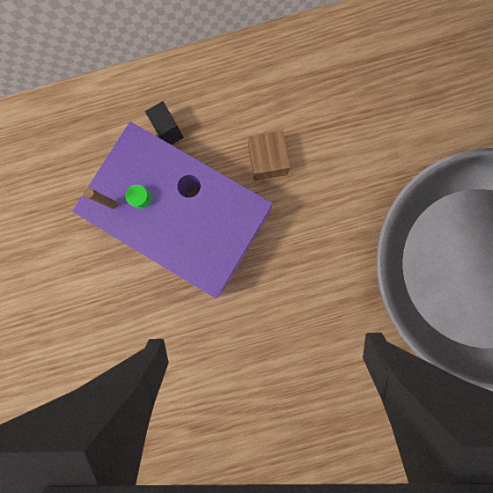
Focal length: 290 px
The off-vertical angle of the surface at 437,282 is 90 deg.
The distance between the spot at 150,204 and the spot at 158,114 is 95 mm.
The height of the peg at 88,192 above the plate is 42 mm.
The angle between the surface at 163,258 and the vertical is 90 deg.
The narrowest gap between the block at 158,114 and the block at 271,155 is 70 mm.
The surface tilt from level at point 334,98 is 0 deg.
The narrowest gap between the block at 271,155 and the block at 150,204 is 20 mm.
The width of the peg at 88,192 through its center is 8 mm.
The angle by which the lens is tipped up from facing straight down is 5 deg.
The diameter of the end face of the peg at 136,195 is 19 mm.
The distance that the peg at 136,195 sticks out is 13 mm.
